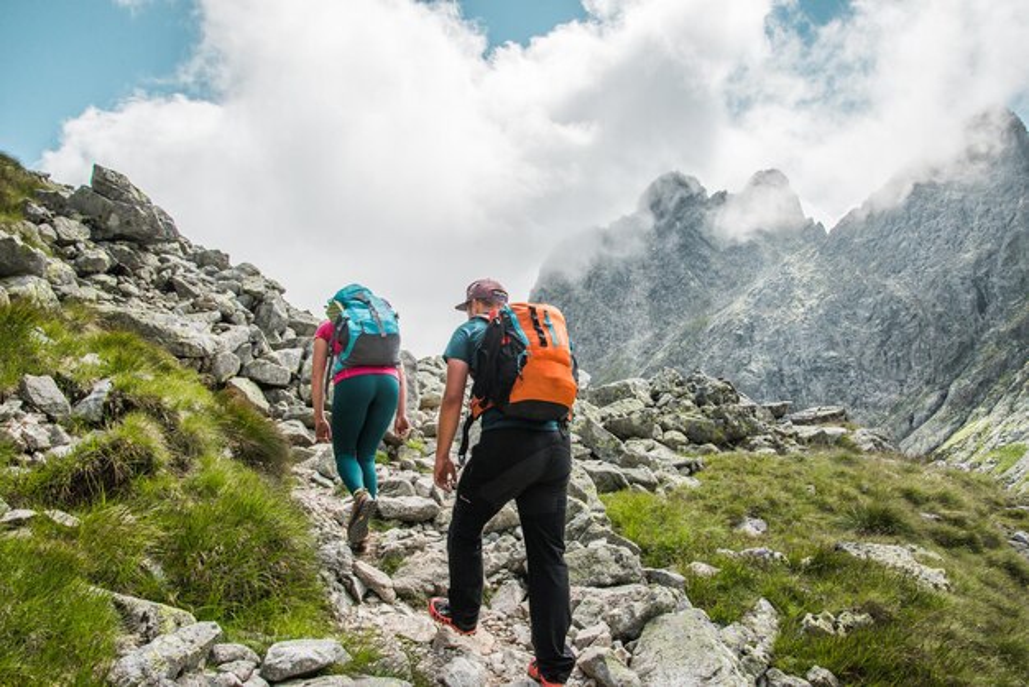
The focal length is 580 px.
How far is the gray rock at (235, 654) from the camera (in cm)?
373.6
